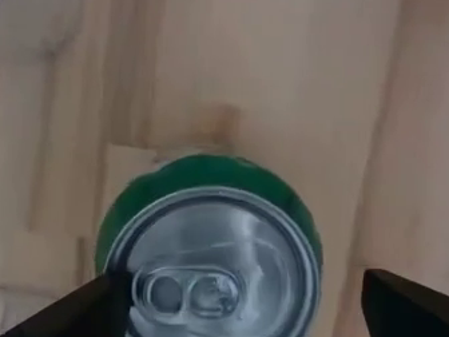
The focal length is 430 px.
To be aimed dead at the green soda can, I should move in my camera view up.
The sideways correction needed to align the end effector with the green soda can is 0.8 centimeters left.
